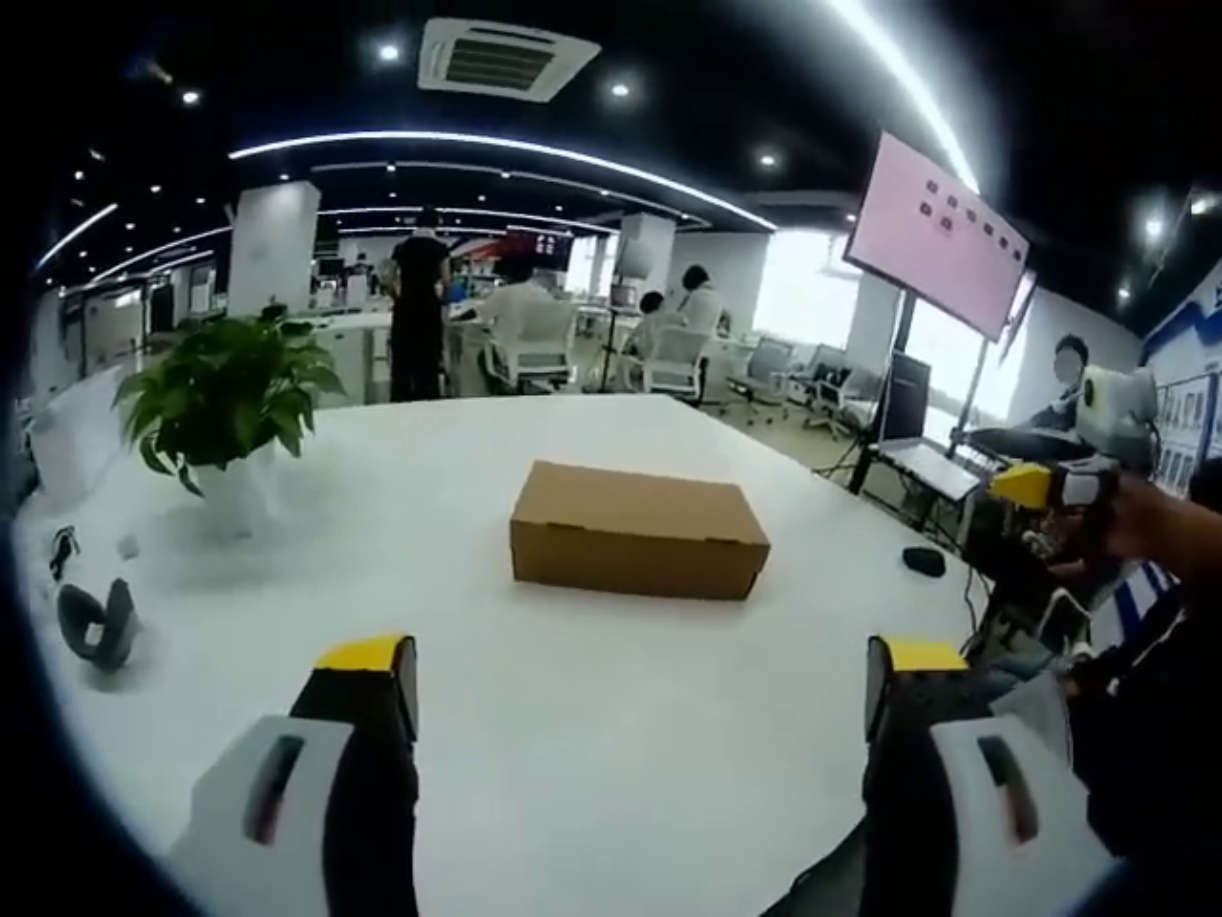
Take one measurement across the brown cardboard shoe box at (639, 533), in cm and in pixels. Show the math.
Actual size ≈ 29.1 cm
Opposite edges: (512, 519), (768, 549)
Apparent size = √((768 - 512)² + (549 - 519)²) = 258 px
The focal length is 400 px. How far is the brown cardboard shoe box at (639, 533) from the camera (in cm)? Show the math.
Depth = focal length · actual size / apparent size = 400 · 29.1 / 258 = 45.1 cm
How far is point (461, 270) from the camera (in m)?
5.18
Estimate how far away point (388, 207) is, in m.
4.35
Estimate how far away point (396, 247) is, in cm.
202.1
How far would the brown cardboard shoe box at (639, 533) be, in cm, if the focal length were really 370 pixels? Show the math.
Depth = focal length · actual size / apparent size = 370 · 29.1 / 258 = 41.7 cm
